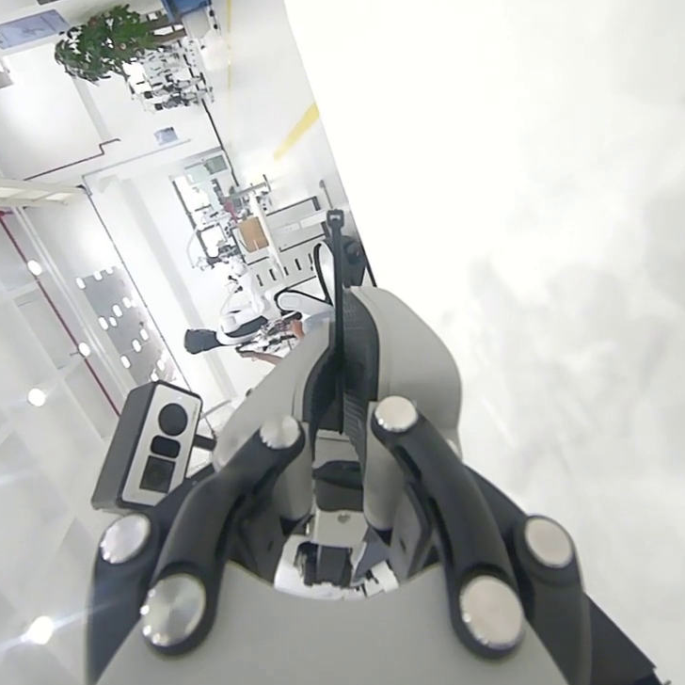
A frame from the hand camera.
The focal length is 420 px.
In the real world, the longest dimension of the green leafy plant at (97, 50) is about 4 feet.
